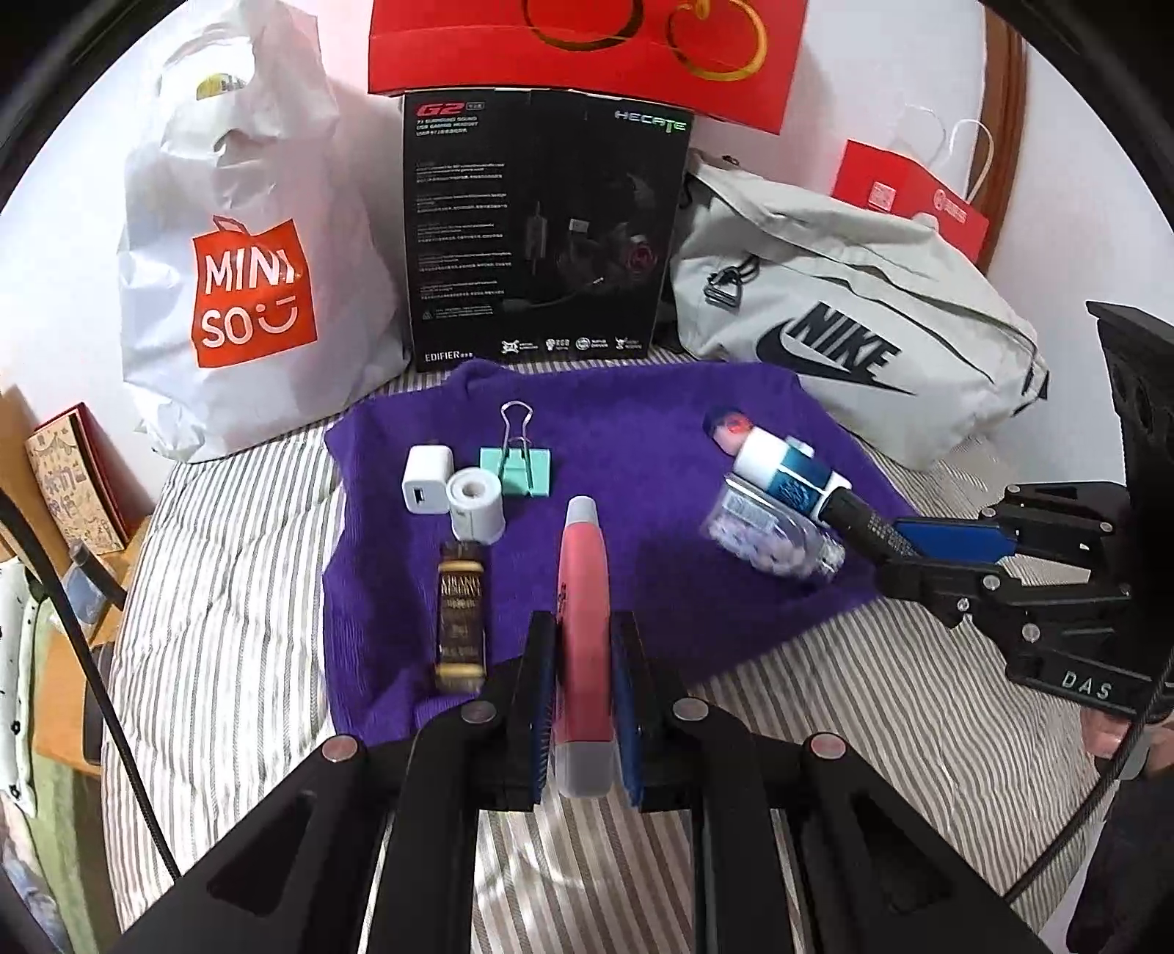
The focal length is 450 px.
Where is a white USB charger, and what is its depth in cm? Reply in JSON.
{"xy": [424, 478], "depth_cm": 23.2}
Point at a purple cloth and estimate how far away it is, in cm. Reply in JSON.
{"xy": [660, 587], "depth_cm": 23.2}
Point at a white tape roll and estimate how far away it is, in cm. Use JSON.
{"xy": [478, 503], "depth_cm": 21.9}
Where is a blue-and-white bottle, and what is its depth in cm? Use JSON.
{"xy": [785, 470], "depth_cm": 26.1}
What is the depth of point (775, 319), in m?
0.329
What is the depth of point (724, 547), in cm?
24.9
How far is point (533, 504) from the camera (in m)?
0.261
